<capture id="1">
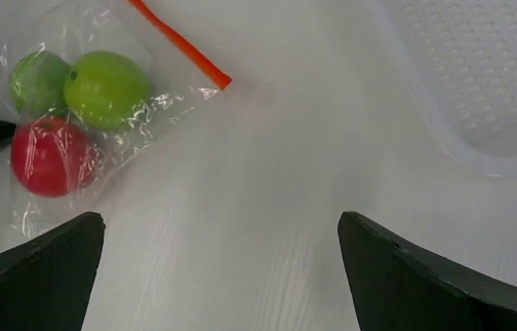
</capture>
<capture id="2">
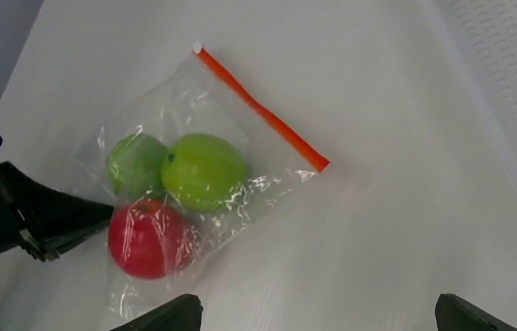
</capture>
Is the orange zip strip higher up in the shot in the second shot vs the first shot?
no
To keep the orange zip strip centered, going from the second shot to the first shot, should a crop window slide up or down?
up
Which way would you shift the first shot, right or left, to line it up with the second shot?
right
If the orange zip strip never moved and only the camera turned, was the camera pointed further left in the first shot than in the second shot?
no
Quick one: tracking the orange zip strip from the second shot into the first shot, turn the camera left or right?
left
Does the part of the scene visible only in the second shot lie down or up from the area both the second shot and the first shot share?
up
